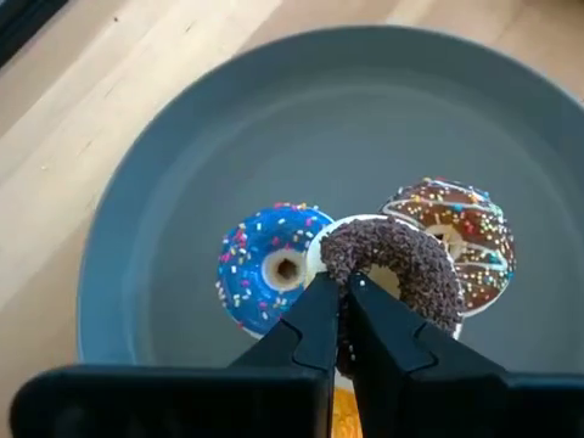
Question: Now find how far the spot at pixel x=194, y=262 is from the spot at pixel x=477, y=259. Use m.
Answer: ~0.100 metres

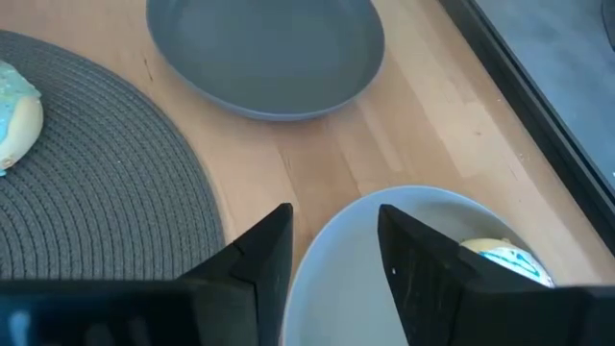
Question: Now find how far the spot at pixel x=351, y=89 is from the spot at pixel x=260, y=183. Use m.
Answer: ~0.110 metres

